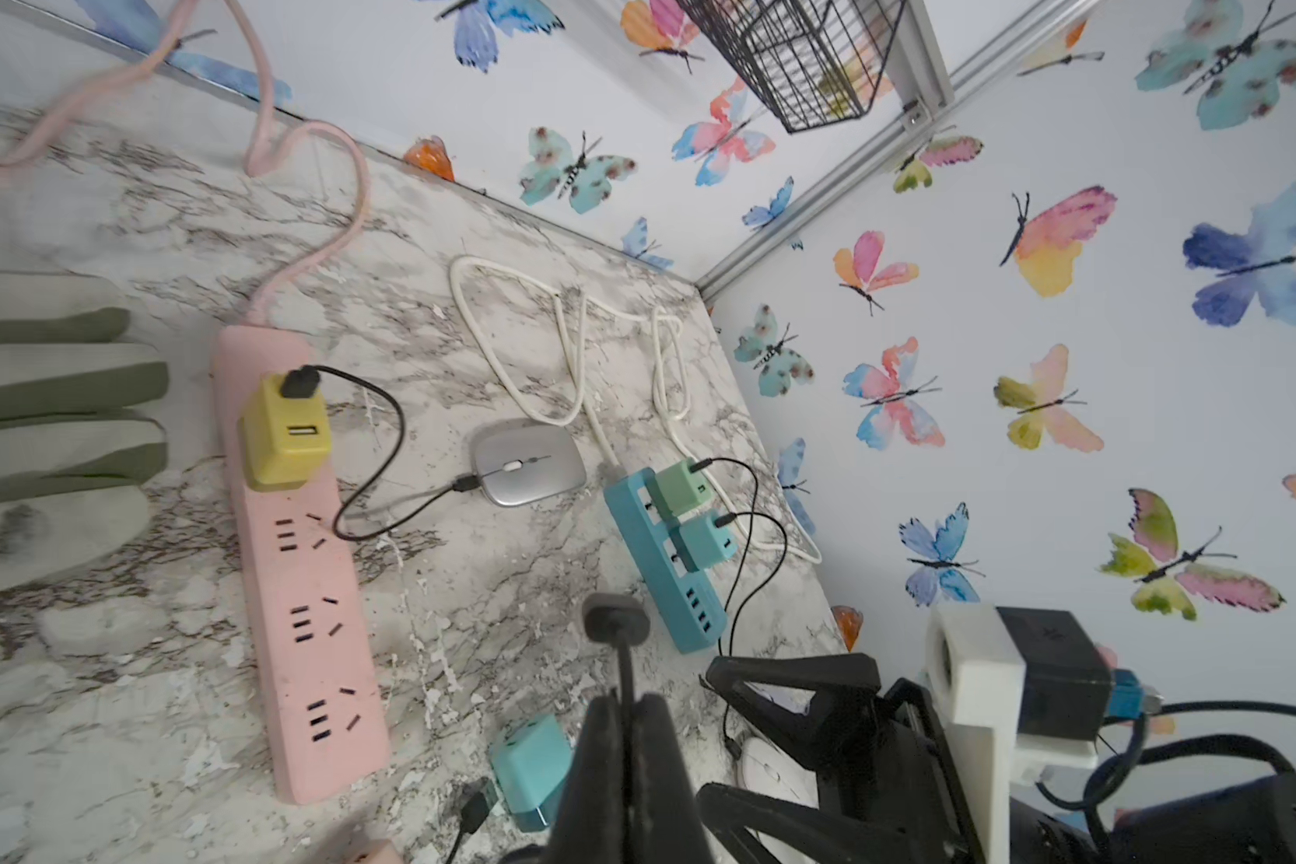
Q: If a ripple spread out evenly in all directions from the camera, which object would it pass first, the yellow charger or the silver wireless mouse?
A) the yellow charger B) the silver wireless mouse
A: A)
Q: If someone looks at this photo as it is, which side, right or left, should they search for the yellow charger?
A) right B) left
A: B)
Q: A shout from the camera bounces off each object. Which of the yellow charger or the silver wireless mouse sends its echo back quicker?
A) the yellow charger B) the silver wireless mouse
A: A)
Q: Suppose the silver wireless mouse gets towed away from the yellow charger. Which side of the silver wireless mouse is at the back, left or right?
A) right B) left
A: B)
